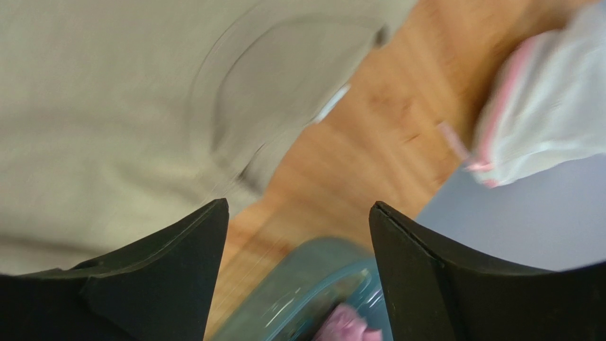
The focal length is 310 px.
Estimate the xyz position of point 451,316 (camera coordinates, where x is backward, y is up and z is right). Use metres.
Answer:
(-0.068, -0.033, 0.034)

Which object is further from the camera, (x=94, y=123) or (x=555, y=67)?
(x=555, y=67)

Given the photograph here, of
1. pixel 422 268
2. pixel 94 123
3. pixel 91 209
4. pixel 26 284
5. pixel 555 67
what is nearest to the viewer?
pixel 26 284

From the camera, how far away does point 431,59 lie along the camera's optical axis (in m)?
0.280

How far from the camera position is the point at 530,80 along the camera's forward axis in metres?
0.283

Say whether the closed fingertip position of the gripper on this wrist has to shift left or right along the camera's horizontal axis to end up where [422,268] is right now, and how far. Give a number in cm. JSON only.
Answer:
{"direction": "right", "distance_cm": 3.5}

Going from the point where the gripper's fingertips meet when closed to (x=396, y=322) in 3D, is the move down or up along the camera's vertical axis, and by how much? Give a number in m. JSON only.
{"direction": "down", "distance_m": 0.036}

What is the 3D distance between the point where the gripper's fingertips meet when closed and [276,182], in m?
0.115

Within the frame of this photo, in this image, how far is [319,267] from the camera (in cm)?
33.9

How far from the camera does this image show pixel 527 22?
0.318 m

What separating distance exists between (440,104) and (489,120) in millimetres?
48

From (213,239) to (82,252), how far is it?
0.149 m

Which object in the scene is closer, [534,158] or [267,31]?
[267,31]

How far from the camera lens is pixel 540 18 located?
0.324m

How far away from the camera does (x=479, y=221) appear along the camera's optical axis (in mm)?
401

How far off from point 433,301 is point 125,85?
0.190 metres

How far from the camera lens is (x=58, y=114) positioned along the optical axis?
170 millimetres

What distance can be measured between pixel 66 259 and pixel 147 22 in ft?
0.551

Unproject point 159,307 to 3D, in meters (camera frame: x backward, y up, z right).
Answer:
(-0.078, -0.035, -0.036)

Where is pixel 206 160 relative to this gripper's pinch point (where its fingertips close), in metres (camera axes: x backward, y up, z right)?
(-0.075, 0.024, -0.067)

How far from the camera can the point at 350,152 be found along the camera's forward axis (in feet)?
0.939

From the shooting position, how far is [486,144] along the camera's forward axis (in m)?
0.302

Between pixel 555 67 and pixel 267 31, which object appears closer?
pixel 267 31

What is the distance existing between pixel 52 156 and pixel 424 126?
31.3cm

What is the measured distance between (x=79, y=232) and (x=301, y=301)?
0.777 feet

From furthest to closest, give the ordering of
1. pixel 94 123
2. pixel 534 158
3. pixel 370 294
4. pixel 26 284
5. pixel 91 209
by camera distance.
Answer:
pixel 370 294 → pixel 534 158 → pixel 91 209 → pixel 94 123 → pixel 26 284

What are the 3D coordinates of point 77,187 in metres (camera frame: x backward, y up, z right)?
(-0.192, -0.011, -0.140)
